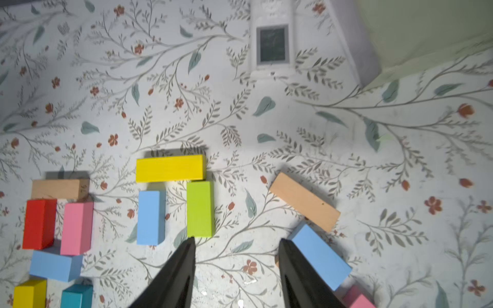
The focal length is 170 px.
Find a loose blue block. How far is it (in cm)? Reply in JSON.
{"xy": [320, 257], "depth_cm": 18.3}
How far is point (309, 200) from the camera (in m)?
0.192
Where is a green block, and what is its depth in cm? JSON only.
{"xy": [201, 209], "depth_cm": 20.5}
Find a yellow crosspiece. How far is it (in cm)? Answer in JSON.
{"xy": [170, 168], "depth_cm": 21.7}
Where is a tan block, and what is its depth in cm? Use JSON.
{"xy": [304, 201], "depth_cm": 19.2}
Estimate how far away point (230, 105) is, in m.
0.231
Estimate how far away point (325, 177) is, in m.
0.205
